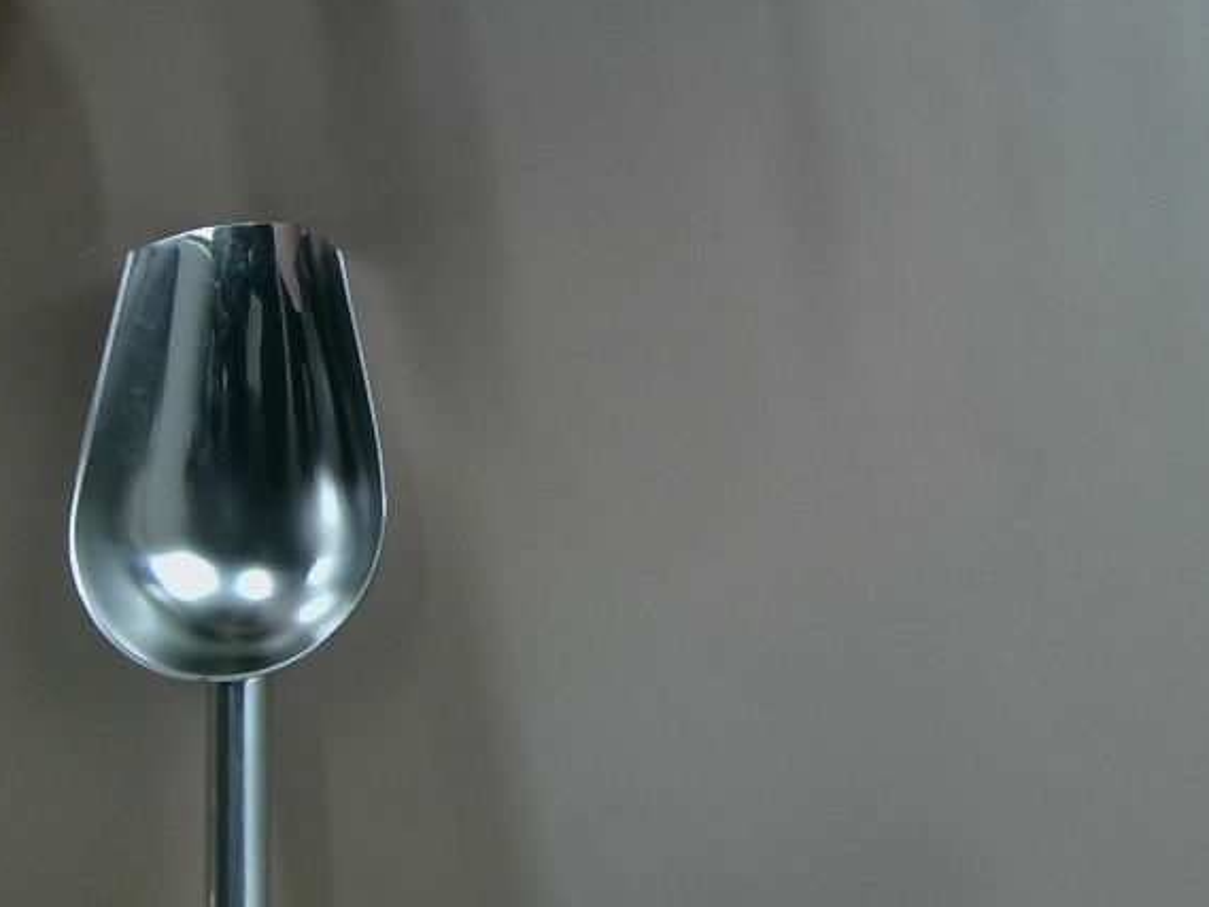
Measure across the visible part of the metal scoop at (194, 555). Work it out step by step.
Real size: about 9.5 cm
Edges: (72, 535), (367, 585)
Size in pixels = sqrt((367 - 72)^2 + (585 - 535)^2) = 299 px
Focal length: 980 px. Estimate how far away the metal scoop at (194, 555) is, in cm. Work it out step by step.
Depth = focal length * real size / size in pixels = 980 * 9.5 / 299 = 31.1 cm
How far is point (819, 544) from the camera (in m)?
0.36
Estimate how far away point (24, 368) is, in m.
0.35
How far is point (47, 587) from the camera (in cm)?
35.0
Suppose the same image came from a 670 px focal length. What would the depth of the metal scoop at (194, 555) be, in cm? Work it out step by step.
Depth = focal length * real size / size in pixels = 670 * 9.5 / 299 = 21.3 cm
